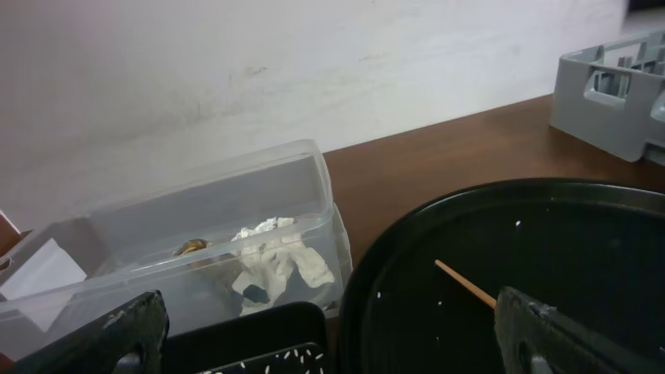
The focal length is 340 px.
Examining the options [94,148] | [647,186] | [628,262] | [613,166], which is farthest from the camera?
[94,148]

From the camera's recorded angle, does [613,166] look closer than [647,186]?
No

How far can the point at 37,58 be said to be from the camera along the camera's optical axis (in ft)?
1.653

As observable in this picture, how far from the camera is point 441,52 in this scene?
580mm

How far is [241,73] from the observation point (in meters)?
0.553

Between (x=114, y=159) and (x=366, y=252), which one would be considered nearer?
(x=366, y=252)

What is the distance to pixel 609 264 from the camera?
0.286m

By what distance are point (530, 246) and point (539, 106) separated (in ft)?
1.287

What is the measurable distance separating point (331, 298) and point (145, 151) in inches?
18.17

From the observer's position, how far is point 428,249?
349mm

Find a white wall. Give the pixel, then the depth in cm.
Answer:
(311, 62), 56.0 cm

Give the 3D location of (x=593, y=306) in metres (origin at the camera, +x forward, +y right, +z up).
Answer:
(0.257, 0.201, -0.092)

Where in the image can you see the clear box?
(208,229)

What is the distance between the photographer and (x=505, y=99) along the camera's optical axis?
25.04 inches

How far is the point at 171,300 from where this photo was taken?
0.267m

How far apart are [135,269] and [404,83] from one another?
0.506 metres

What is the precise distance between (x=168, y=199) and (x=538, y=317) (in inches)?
17.19

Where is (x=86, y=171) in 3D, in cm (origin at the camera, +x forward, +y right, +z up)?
(59.3, -43.8, 2.9)

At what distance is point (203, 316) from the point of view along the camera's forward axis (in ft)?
0.929
